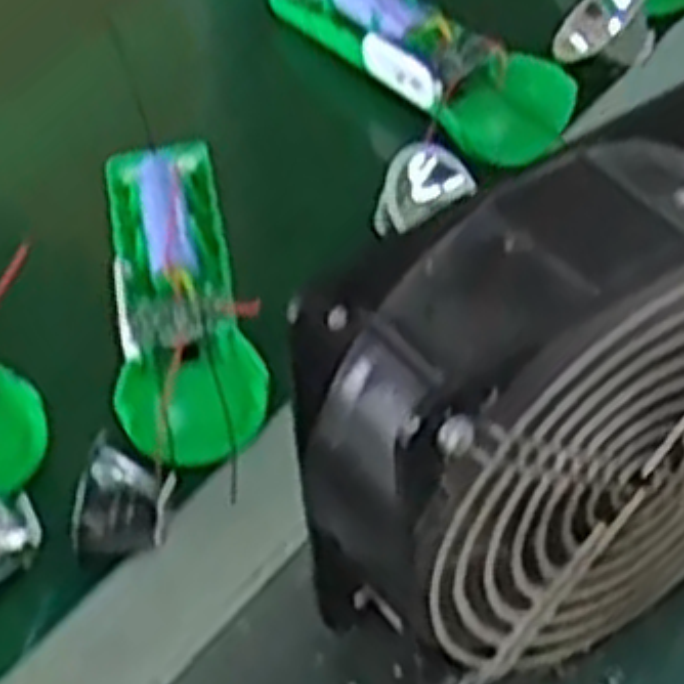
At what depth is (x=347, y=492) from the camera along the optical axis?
389mm

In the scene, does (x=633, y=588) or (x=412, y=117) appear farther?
(x=412, y=117)

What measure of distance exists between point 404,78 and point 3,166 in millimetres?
536

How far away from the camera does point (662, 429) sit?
39.0cm

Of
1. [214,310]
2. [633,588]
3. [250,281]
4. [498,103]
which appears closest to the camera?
[633,588]

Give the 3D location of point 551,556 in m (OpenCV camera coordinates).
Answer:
(0.055, 0.056, 0.395)

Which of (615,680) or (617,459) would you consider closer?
(617,459)

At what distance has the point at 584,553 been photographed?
0.404 metres

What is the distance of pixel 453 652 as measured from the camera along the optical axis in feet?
1.305

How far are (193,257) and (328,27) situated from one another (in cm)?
13.8

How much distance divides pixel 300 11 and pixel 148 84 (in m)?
0.359

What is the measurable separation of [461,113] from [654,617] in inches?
8.62

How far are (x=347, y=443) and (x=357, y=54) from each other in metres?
0.266

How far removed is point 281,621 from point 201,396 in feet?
0.285

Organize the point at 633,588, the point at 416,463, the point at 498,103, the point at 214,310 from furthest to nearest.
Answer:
the point at 498,103
the point at 214,310
the point at 633,588
the point at 416,463

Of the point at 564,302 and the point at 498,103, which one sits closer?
the point at 564,302

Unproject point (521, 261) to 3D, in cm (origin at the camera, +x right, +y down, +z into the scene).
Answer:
(4.2, -1.9, 36.0)

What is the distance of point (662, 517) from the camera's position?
1.367ft

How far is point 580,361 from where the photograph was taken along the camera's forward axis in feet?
1.142

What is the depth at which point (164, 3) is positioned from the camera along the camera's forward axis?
933mm

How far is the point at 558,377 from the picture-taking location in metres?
0.346

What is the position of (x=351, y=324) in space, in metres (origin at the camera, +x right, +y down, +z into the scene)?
(0.002, -0.004, 0.364)

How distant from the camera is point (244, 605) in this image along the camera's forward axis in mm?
461
